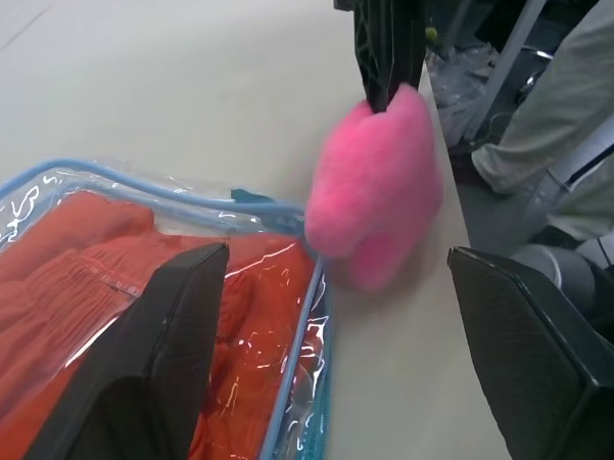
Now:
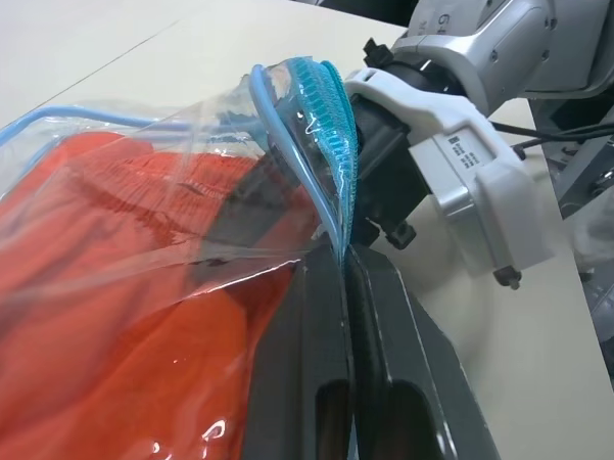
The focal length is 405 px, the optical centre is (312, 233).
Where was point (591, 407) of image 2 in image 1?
hidden
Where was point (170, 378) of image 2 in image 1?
hidden
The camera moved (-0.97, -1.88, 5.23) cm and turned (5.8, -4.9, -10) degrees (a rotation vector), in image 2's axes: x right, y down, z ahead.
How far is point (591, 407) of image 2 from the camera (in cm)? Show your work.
In image 1: hidden, so can't triangulate
Depth by eye ≈ 19.7 cm
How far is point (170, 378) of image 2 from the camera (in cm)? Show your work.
In image 1: hidden, so can't triangulate
Depth by eye ≈ 14.2 cm
